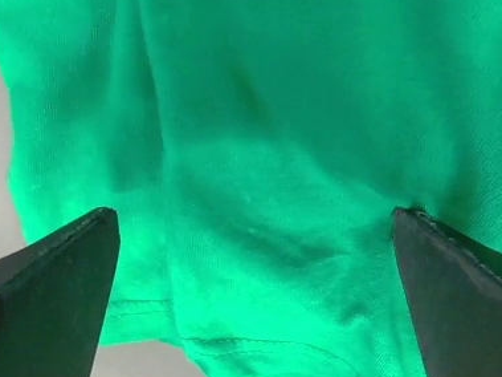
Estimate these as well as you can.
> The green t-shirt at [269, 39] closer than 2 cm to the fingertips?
nope
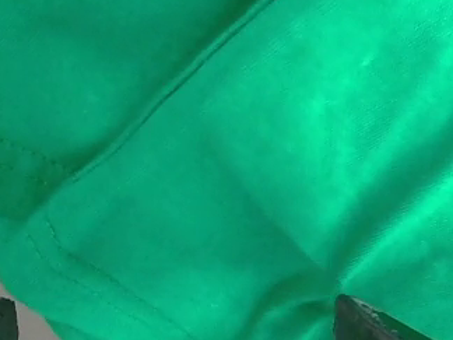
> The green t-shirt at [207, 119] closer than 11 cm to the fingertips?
yep
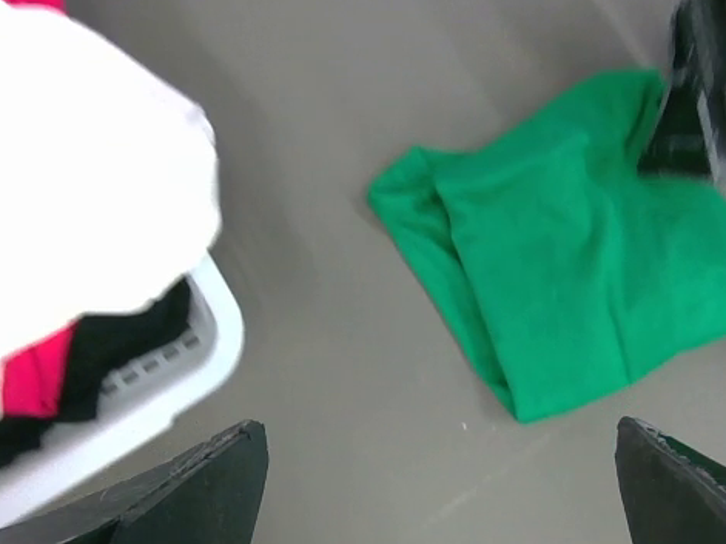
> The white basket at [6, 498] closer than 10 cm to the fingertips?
nope
